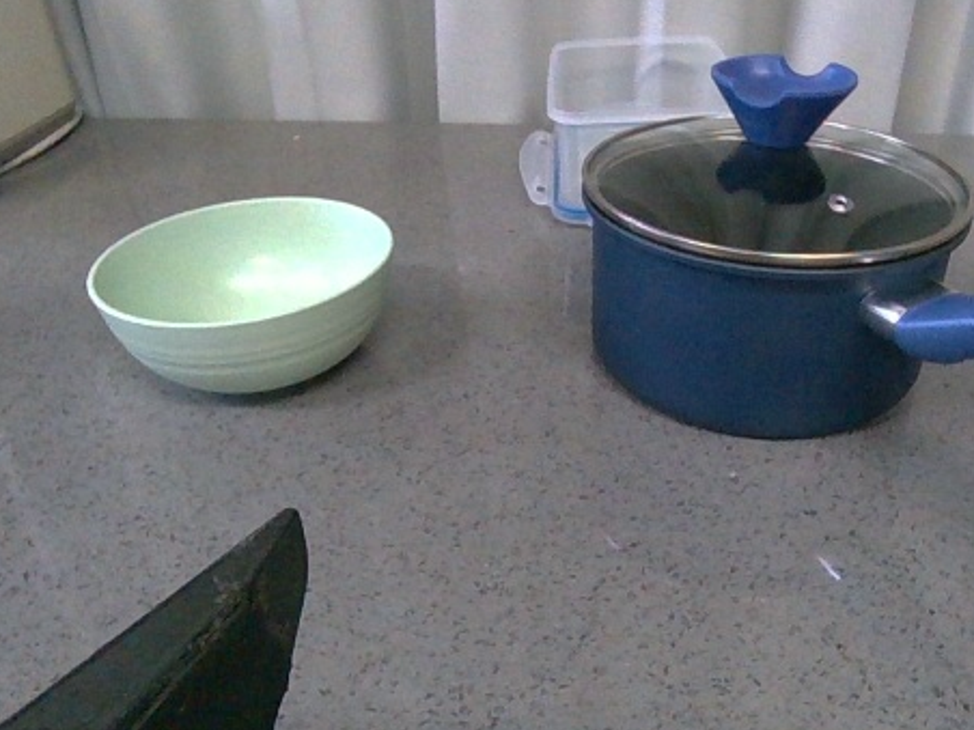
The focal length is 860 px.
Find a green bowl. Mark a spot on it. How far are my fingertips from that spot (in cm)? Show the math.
Where the fingertips would meet: pixel (639, 534), depth ≈ 10.0 cm
Green bowl: pixel (253, 293), depth ≈ 44.6 cm
Ahead = object depth − fingertip depth = 44.6 − 10.0 = 34.6 cm
Right of the fingertips ≈ -17.4 cm
Down from the fingertips ≈ -4.8 cm
Straight-line distance = √(ahead² + right² + down²) = √(34.6² + (-17.4)² + (-4.8)²) = 39.0 cm
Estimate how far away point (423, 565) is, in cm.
29.9
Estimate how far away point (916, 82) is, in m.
0.709
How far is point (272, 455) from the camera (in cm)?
35.2
